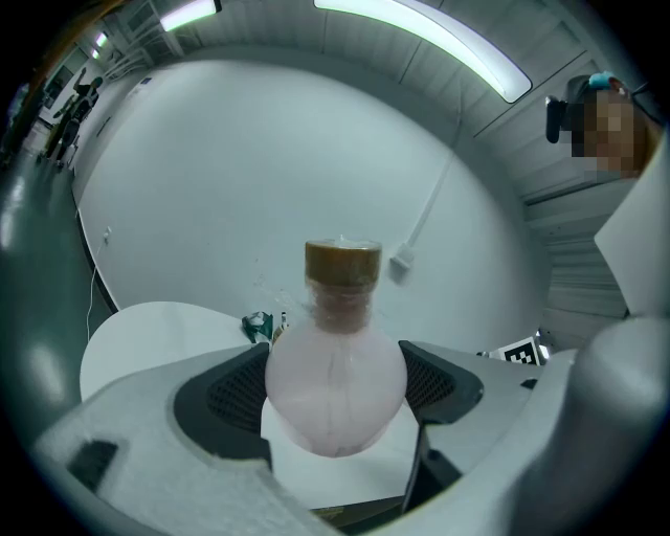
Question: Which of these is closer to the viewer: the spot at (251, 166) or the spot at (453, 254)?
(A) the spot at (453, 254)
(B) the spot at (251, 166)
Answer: (B) the spot at (251, 166)

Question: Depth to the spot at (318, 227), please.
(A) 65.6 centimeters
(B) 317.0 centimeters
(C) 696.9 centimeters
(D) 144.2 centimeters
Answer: (A) 65.6 centimeters

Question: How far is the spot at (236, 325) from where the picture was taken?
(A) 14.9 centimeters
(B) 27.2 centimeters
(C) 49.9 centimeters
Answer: (C) 49.9 centimeters

